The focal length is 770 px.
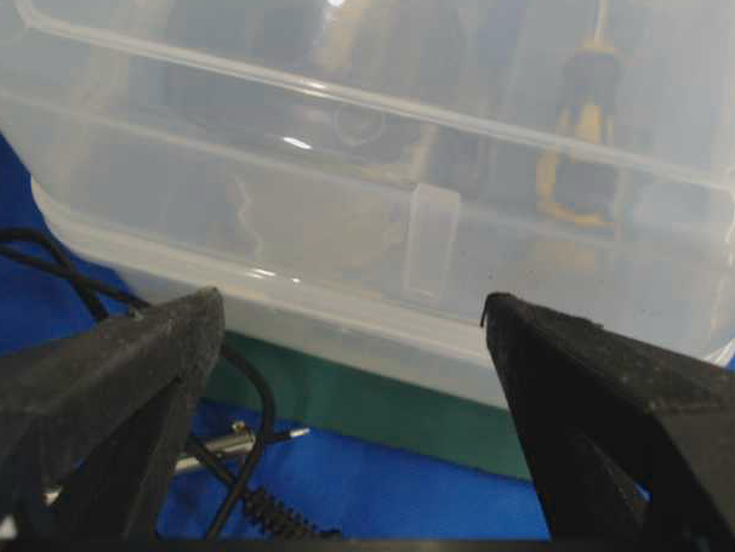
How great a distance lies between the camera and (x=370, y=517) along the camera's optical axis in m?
0.26

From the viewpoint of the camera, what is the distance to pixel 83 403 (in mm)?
98

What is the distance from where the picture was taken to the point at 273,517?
0.26 meters

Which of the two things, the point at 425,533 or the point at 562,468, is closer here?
the point at 562,468

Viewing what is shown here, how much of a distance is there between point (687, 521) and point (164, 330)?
0.274ft

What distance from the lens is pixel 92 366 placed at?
0.353 feet

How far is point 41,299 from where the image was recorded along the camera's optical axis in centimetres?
28.7

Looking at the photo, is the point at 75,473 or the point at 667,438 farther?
the point at 75,473

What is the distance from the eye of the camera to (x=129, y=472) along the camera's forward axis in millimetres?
128

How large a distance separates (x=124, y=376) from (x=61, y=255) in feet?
0.62

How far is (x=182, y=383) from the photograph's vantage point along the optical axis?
142 mm

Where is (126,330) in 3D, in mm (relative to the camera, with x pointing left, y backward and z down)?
(40, -127, 9)

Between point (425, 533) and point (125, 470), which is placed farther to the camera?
point (425, 533)

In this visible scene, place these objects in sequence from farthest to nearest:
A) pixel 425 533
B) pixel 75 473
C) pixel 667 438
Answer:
pixel 425 533, pixel 75 473, pixel 667 438

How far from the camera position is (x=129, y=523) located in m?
0.12

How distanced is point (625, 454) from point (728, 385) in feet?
0.06

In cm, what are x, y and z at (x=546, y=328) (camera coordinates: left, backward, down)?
(-3.0, -13.1, 0.9)

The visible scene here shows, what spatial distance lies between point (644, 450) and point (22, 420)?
74mm

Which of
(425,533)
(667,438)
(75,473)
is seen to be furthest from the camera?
(425,533)

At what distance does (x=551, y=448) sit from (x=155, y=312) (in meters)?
0.07

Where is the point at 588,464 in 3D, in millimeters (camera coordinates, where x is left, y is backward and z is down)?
(-37, -131, 32)

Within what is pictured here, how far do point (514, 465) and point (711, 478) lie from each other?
0.19 m

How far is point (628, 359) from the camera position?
0.11m
